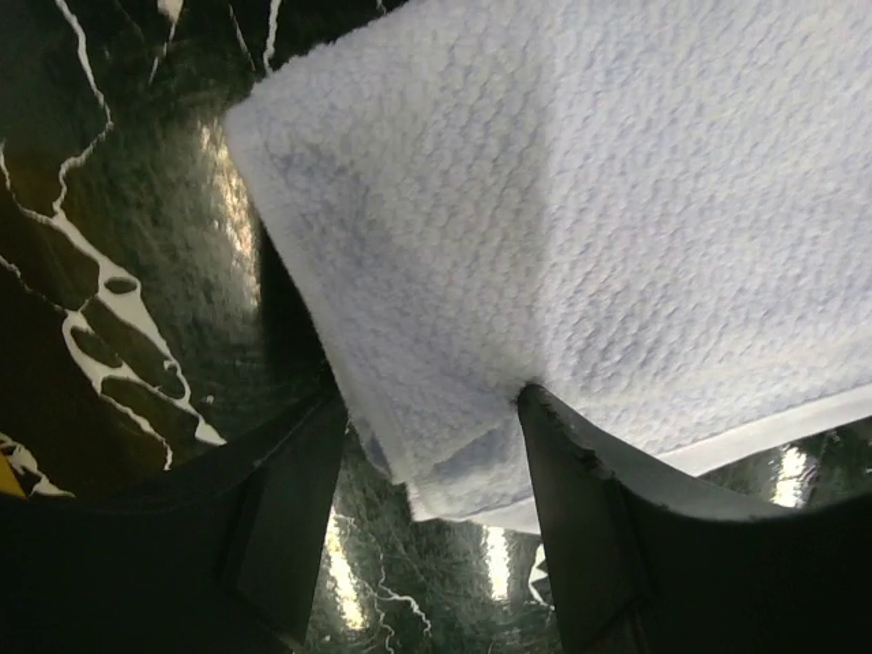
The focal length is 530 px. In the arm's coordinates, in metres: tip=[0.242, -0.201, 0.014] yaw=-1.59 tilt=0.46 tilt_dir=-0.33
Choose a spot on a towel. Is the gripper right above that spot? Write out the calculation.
Towel: pixel (597, 200)
Spot straight below the gripper: (431, 400)
Gap right in the picture ≈ 0.038 m
Gap up in the picture ≈ 0.056 m
Picture right, in the arm's axes = (cos(yaw), sin(yaw)) = (cos(-1.59), sin(-1.59)) = (-0.019, -1.000)
Picture up, in the arm's axes = (-sin(yaw), cos(yaw)) = (1.000, -0.019)
Move = gap right · picture right + gap up · picture up = 0.038 · (-0.019, -1.000) + 0.056 · (1.000, -0.019) = (0.055, -0.039) m
Target = tip + move = (0.242, -0.201) + (0.055, -0.039) = (0.297, -0.240) m
Length of the move = √(0.055² + (-0.039)²) = 0.067 m
Lined up (within 0.02 m)? 0.067 ≥ 0.02, so no
